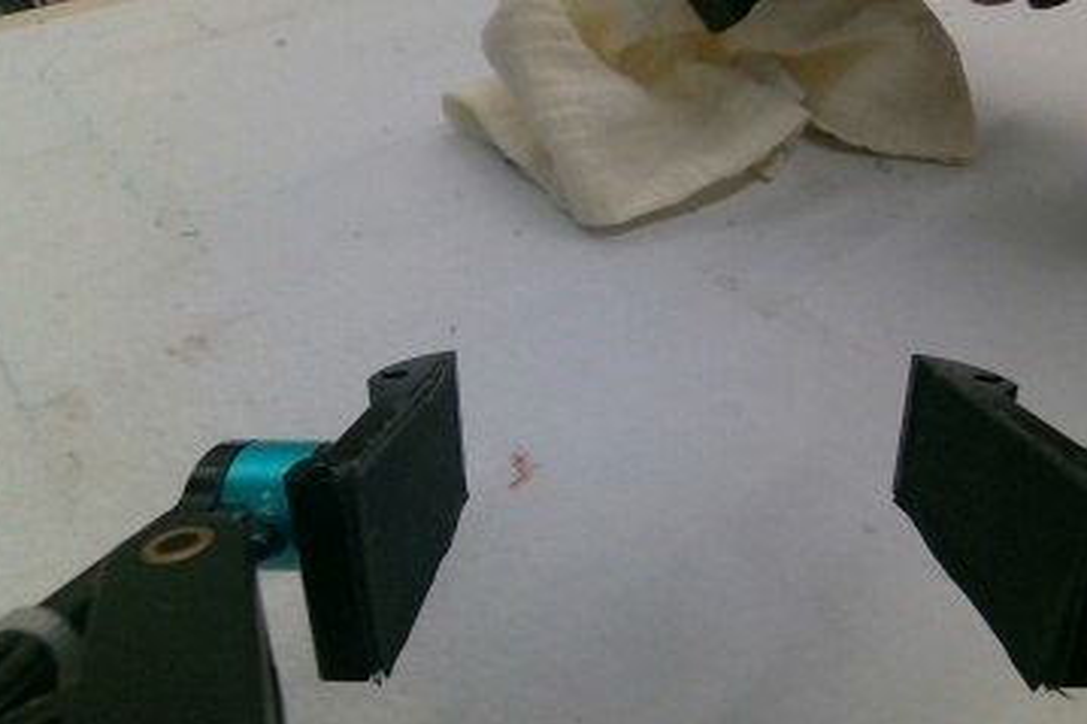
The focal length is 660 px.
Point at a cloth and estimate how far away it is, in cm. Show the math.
Position in the image: (634, 107)
Endpoints: (446, 113), (970, 113)
Apparent span = 970 - 446 = 524 px
Actual span ≈ 20.7 cm
Distance from the camera = focal length × actual span / apparent span = 660 × 20.7 / 524 = 26.1 cm
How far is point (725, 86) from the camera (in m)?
0.25
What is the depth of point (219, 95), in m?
0.28
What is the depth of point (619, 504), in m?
0.16
